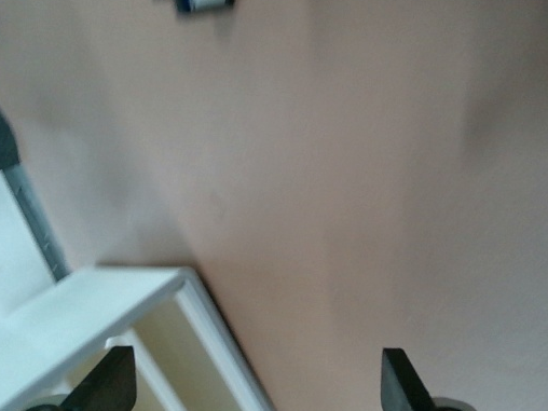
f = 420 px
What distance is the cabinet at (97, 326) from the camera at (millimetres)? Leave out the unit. 393
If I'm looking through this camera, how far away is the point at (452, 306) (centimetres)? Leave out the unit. 23.7
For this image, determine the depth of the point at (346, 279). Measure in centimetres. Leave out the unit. 28.9
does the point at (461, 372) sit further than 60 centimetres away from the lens no
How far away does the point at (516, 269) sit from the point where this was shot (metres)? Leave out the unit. 0.201
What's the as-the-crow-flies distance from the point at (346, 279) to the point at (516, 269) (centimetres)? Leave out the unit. 11.3
